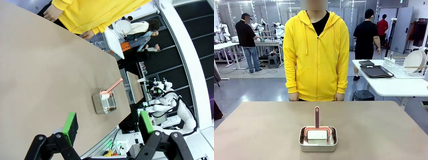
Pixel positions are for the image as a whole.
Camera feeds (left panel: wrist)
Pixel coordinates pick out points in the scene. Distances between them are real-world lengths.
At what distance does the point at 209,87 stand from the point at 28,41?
494.2cm

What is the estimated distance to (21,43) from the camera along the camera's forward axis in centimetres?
31.1

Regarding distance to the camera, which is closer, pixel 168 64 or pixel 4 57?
pixel 4 57

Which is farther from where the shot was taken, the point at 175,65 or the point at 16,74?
the point at 175,65

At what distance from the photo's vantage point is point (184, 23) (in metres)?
3.409

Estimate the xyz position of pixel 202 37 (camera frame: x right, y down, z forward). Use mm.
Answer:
(3475, -1622, 3187)

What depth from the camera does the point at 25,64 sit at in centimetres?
31.5

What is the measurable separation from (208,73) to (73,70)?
182.92 inches

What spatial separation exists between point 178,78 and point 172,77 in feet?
0.694

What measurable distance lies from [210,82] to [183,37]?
189.5 centimetres

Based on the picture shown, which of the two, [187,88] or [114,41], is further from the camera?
[187,88]

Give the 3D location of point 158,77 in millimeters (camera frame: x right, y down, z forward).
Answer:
(1847, -145, 4087)

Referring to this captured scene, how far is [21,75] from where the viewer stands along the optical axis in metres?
0.295

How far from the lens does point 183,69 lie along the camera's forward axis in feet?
12.177

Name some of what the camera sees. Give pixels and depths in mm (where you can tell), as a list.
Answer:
- table (40, 76): 361 mm
- pan (104, 102)

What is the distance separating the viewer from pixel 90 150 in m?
0.669

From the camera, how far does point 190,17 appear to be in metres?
3.272

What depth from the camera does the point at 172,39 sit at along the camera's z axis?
3759 millimetres
